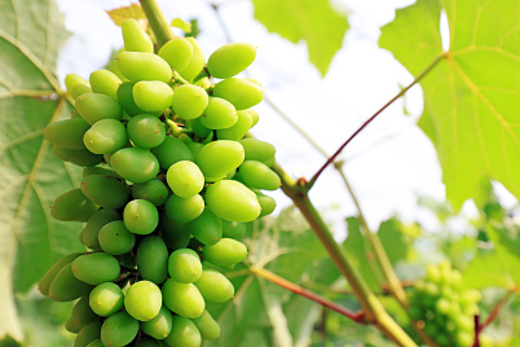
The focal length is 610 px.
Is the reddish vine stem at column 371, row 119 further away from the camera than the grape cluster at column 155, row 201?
yep

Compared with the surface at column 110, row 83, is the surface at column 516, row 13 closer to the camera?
nope

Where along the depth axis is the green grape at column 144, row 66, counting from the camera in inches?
about 8.5 in

